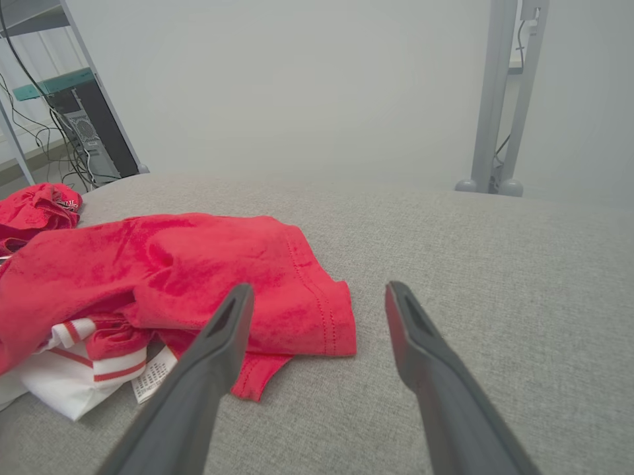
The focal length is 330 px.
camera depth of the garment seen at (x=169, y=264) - 19 centimeters.
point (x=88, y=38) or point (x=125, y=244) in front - Point (x=125, y=244).
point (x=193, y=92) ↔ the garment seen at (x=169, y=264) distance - 74 centimeters.
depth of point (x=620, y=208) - 54 centimeters.
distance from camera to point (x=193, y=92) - 80 centimeters.
